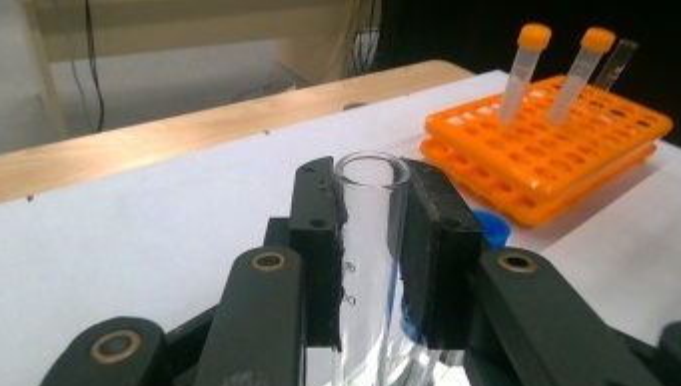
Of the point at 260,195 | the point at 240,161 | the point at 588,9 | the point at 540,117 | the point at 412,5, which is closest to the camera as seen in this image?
the point at 260,195

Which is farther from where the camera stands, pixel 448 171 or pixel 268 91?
pixel 268 91

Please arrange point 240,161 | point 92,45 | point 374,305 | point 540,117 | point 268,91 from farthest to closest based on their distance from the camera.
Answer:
point 268,91 > point 92,45 > point 540,117 > point 240,161 > point 374,305

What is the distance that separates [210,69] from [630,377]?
229.0cm

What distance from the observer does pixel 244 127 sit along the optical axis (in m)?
0.46

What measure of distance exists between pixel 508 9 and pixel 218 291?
1258mm

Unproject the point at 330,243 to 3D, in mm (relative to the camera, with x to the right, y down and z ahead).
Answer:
(-2, 9, 80)

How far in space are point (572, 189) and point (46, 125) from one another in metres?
1.81

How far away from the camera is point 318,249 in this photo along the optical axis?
80mm

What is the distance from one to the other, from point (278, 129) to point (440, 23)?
3.910 ft

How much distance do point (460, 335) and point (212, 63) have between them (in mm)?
2331

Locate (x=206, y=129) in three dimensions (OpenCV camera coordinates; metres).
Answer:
(-0.138, -0.066, 0.441)

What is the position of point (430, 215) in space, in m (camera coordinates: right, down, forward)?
(0.017, 0.004, 0.084)

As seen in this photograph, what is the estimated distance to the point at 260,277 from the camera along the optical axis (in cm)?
6.8

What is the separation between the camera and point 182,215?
1.010ft

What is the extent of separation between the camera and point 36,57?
49.32 inches

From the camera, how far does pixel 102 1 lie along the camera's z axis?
4.138 ft

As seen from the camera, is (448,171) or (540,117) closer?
(448,171)

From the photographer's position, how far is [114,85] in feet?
6.13

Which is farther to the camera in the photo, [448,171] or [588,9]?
[588,9]

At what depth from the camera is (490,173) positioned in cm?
34.0

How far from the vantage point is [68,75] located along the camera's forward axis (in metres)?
1.32

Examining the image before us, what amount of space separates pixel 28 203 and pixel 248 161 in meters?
0.16
